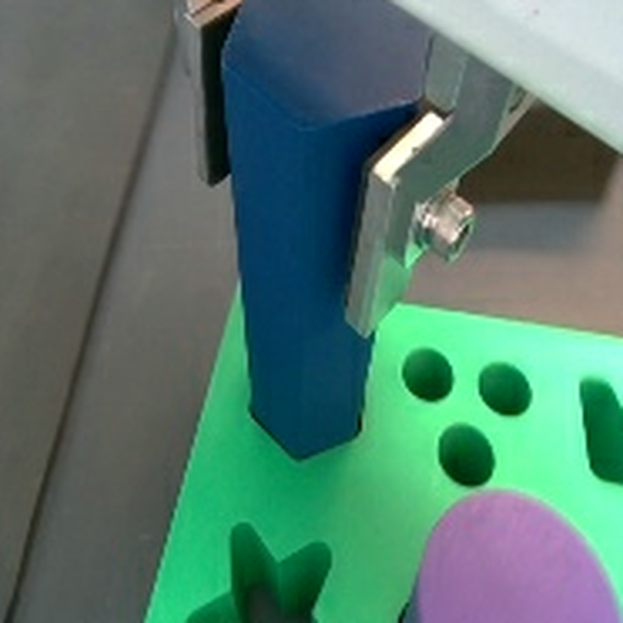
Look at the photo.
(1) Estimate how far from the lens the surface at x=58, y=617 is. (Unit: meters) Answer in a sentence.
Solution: Along the camera's viewing axis, the surface at x=58, y=617 is 0.227 m out.
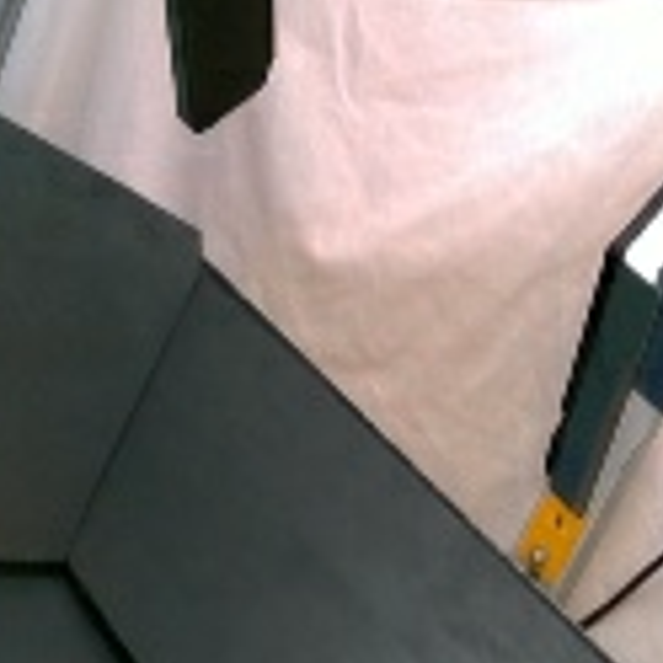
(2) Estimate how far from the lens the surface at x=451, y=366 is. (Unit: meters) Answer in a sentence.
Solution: Along the camera's viewing axis, the surface at x=451, y=366 is 0.644 m out.
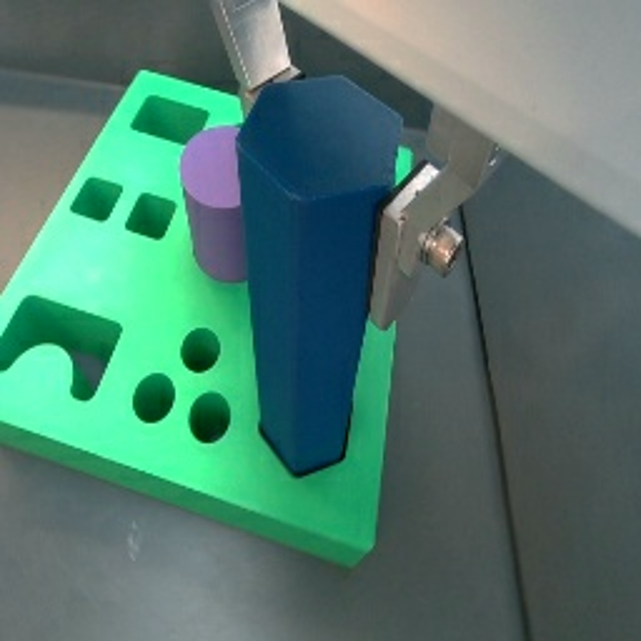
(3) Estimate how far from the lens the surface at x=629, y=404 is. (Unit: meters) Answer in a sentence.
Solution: Along the camera's viewing axis, the surface at x=629, y=404 is 0.221 m out.
